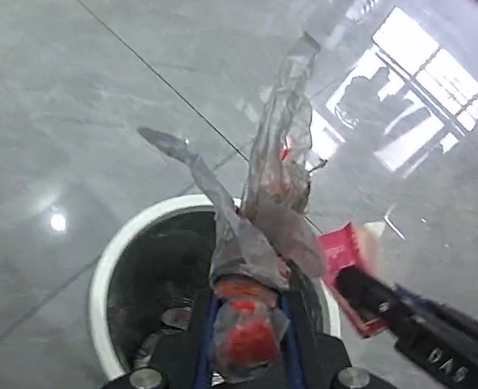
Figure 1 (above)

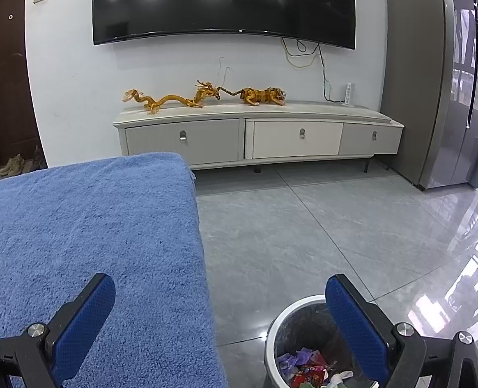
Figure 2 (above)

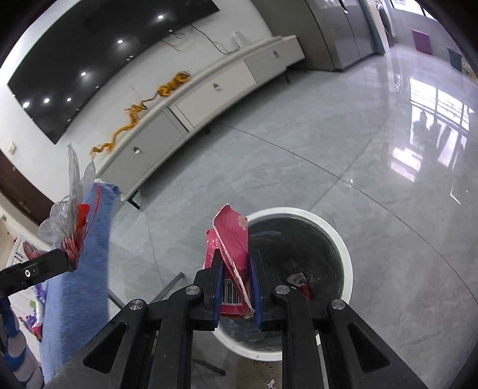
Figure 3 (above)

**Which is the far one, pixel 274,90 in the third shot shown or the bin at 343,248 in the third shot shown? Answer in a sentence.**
My answer is pixel 274,90 in the third shot shown.

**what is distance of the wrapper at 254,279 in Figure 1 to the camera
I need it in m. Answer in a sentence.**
It's about 0.113 meters away.

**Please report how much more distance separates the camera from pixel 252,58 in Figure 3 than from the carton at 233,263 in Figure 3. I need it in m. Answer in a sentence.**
My estimate is 0.848 meters.

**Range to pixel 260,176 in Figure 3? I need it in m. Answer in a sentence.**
It's 0.773 meters away.

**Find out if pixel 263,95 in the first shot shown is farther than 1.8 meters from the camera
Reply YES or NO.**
NO

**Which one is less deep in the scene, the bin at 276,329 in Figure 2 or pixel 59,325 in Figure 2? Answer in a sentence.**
Pixel 59,325 in Figure 2 is closer.

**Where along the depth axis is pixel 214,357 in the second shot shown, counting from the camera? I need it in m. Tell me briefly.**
Somewhere near 0.182 meters.

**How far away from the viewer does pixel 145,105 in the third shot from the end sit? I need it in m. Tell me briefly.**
Roughly 0.796 meters.

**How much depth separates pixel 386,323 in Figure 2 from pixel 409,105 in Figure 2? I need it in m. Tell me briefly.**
Roughly 1.352 meters.

